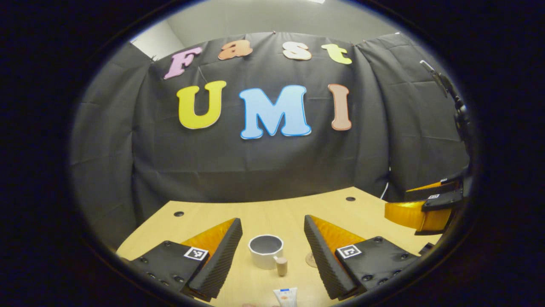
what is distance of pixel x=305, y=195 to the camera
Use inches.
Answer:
27.8 in
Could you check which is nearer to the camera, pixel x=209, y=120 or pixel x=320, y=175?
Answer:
Pixel x=209, y=120
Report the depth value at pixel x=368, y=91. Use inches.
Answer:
21.1 in
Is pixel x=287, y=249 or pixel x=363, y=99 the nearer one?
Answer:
Pixel x=287, y=249
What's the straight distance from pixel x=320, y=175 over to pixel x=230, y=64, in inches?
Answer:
32.8 in
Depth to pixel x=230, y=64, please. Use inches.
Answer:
21.1 in
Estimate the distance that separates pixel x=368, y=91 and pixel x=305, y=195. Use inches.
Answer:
30.5 in
